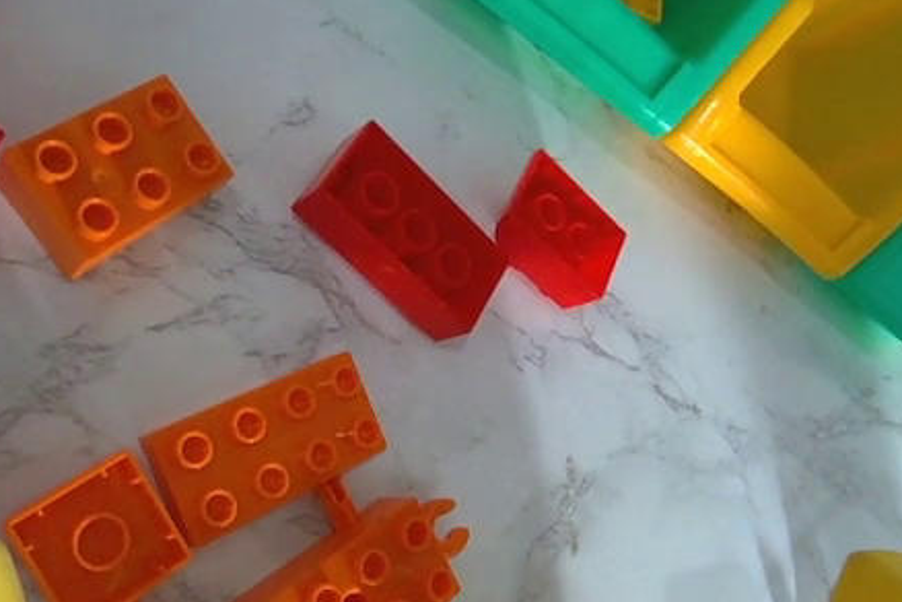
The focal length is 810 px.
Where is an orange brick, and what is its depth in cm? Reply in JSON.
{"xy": [95, 182], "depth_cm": 19.4}
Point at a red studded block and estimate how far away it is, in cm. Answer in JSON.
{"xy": [373, 205], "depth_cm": 24.0}
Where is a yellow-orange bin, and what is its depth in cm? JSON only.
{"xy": [826, 130], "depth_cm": 39.2}
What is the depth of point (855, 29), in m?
0.409
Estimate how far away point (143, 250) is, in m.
0.217
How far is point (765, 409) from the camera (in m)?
0.363
